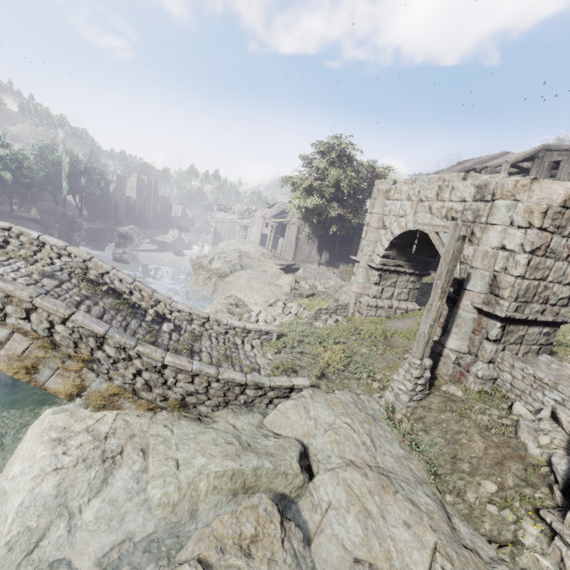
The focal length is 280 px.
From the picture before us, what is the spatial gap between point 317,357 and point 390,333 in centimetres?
311

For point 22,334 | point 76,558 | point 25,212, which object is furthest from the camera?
point 25,212

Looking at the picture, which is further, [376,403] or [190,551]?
[376,403]

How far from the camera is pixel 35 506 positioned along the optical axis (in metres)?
4.98

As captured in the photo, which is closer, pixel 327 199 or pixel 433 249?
pixel 433 249

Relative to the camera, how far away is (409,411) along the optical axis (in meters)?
7.50

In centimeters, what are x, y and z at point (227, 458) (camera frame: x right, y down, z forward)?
(-113, 342, 562)

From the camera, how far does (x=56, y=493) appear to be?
5.18 m

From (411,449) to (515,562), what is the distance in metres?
2.24

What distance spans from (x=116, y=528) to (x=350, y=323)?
994 centimetres

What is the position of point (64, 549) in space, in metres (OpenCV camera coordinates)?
(-3.82, 4.57, 4.94)

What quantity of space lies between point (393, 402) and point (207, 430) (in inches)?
194

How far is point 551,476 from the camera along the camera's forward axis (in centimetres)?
516

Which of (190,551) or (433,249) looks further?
(433,249)

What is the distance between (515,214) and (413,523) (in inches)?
297

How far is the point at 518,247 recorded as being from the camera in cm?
734

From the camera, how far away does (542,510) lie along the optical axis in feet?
14.8

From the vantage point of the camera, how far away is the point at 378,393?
27.4 feet

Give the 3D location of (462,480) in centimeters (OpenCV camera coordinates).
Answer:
(359, 395, 577)

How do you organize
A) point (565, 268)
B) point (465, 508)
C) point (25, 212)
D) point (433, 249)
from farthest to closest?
point (25, 212), point (433, 249), point (565, 268), point (465, 508)

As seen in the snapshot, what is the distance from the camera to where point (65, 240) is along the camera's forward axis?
116 feet

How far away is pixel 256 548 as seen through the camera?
180 inches

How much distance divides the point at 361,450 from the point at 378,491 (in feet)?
3.10
